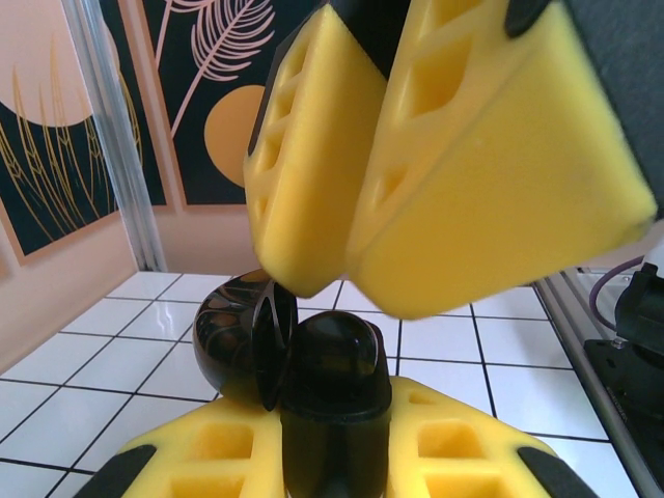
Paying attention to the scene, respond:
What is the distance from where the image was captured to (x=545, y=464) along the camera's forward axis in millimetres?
60

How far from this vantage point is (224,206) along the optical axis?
77.1 centimetres

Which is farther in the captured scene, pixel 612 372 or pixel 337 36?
pixel 612 372

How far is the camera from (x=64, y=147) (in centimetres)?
65.1

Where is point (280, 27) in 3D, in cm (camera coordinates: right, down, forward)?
(-7.6, -34.3, 62.5)

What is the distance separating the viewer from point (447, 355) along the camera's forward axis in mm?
503

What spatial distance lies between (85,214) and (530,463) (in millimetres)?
782

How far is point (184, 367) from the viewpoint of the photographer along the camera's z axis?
0.51 m

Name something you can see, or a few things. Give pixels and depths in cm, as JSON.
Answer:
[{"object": "small glossy black earbud", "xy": [337, 358], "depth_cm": 7.0}, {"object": "lid", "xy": [233, 348], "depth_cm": 6.9}]

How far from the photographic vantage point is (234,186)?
0.75 meters

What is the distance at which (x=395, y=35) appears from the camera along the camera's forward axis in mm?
99

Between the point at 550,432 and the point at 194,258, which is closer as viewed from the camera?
the point at 550,432

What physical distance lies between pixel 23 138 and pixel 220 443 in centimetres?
69.2

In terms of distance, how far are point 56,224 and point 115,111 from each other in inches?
8.82

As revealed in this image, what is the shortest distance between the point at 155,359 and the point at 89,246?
0.29 m

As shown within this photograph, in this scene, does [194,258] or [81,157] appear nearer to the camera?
[81,157]

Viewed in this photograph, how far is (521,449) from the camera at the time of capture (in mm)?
63

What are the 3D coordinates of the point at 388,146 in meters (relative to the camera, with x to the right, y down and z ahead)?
(0.008, -0.014, 0.057)
